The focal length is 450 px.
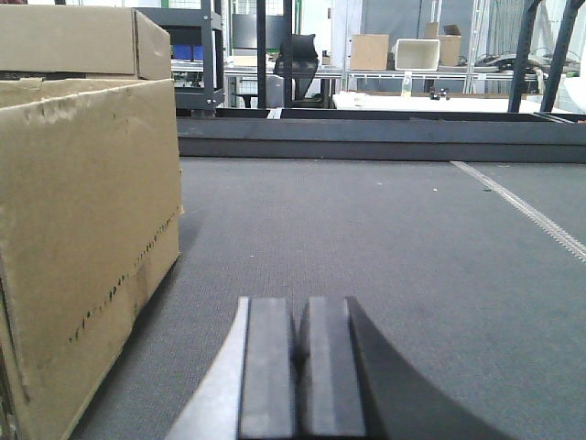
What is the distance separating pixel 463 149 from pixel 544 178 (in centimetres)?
16.7

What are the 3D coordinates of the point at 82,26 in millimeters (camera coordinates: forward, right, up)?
(929, -427, 365)

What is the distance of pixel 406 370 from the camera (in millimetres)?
83

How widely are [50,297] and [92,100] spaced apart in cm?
12.4

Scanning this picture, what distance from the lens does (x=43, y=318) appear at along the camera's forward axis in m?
0.244

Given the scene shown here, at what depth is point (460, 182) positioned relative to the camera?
0.823m

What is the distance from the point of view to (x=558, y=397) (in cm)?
33.1

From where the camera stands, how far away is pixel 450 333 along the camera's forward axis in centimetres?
40.1

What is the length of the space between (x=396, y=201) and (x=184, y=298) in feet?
1.317

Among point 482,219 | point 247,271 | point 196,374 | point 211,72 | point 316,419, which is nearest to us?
point 316,419

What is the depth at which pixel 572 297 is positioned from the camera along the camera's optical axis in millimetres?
458

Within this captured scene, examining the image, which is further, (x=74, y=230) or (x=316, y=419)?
(x=74, y=230)

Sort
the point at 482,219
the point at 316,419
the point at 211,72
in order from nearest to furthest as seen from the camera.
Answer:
the point at 316,419 < the point at 482,219 < the point at 211,72

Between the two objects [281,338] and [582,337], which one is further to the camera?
[582,337]

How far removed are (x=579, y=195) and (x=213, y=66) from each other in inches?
52.52

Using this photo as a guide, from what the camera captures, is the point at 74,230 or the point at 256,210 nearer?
the point at 74,230

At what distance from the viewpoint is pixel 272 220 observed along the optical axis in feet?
2.117

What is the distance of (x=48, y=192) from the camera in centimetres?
24.3

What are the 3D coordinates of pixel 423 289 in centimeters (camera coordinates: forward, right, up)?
(47.0, 13.5, -8.7)

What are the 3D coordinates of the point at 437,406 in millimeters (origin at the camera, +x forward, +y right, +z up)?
(72, 23, -32)

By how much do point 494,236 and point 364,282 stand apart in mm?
229

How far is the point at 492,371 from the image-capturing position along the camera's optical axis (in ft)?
1.164
